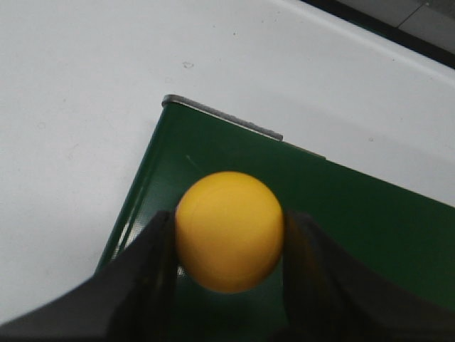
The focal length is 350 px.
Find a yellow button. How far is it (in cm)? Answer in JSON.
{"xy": [229, 221], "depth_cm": 10.5}
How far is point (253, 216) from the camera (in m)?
0.122
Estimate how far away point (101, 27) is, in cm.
30.4
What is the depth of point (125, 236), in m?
0.196
